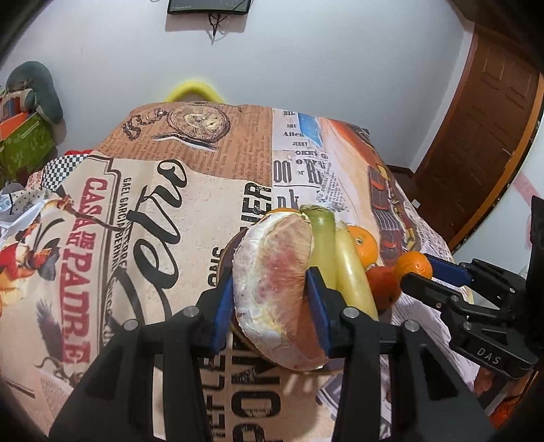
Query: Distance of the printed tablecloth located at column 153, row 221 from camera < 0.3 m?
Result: Yes
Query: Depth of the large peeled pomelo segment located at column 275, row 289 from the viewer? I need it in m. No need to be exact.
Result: 0.10 m
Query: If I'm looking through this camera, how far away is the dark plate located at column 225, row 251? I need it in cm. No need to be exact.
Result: 20 cm
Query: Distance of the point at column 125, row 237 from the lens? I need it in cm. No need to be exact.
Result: 19 cm
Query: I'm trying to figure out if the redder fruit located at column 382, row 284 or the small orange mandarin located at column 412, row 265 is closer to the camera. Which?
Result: The small orange mandarin
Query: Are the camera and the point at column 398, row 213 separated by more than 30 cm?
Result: Yes
